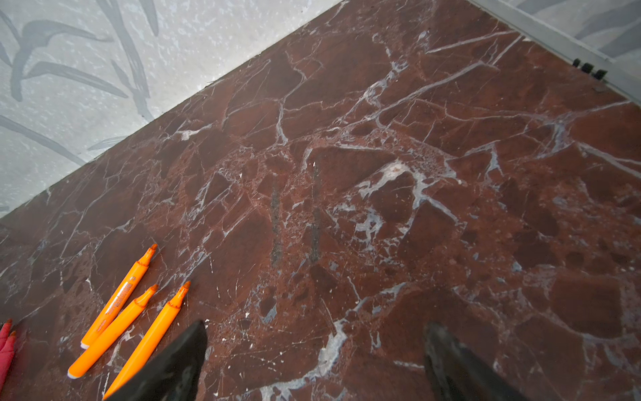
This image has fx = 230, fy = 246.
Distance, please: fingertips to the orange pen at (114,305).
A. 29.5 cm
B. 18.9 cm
A

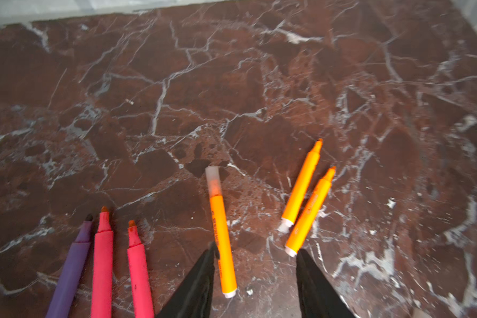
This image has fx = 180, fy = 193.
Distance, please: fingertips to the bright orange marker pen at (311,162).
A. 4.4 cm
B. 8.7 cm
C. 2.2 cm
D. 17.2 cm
D

